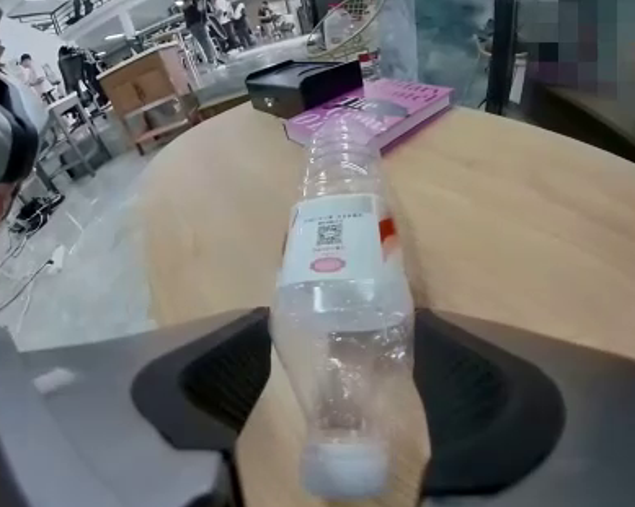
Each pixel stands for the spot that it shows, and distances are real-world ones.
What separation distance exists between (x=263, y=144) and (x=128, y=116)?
215.3 cm

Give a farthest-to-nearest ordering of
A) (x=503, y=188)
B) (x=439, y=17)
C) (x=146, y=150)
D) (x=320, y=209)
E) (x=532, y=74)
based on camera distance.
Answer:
(x=146, y=150), (x=439, y=17), (x=532, y=74), (x=503, y=188), (x=320, y=209)

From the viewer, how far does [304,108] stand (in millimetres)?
356

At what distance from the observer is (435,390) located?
0.268 ft

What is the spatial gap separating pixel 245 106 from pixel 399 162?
48.6 cm

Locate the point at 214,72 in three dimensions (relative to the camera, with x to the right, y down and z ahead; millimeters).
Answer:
(-1398, -2249, 2530)

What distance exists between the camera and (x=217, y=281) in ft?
0.733

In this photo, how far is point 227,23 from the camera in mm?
3322

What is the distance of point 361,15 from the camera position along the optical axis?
113.1cm

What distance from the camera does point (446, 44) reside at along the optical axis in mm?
839

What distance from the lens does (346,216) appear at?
0.467ft

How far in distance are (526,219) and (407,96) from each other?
0.263 metres

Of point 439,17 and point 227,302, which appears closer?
point 227,302

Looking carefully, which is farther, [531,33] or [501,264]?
[531,33]

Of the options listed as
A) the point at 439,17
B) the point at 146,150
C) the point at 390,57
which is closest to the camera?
the point at 439,17

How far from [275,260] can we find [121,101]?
2324mm

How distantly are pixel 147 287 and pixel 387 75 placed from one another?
1.644 m

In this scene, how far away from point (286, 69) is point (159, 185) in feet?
1.213

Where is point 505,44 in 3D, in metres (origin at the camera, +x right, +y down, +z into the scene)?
(0.341, -0.357, 0.268)

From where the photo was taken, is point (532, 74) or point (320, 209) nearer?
point (320, 209)

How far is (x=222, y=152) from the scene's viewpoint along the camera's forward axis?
397 millimetres

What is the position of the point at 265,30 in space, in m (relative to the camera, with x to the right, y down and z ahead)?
(-1.164, -4.355, 3.627)

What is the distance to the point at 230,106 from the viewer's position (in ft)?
5.472
